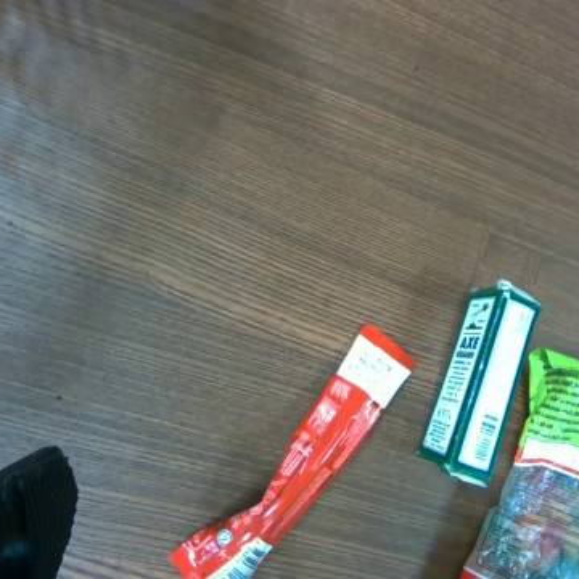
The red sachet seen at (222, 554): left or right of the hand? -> left
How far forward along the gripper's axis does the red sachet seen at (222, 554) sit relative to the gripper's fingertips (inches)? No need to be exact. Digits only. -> 3
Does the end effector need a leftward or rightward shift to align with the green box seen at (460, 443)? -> right
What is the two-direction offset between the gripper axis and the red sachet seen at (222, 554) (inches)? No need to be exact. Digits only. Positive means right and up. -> -2, -5
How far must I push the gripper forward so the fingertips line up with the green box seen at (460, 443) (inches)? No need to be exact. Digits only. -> 5
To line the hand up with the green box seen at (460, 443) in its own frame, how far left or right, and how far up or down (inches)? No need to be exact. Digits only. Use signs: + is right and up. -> 2, -4
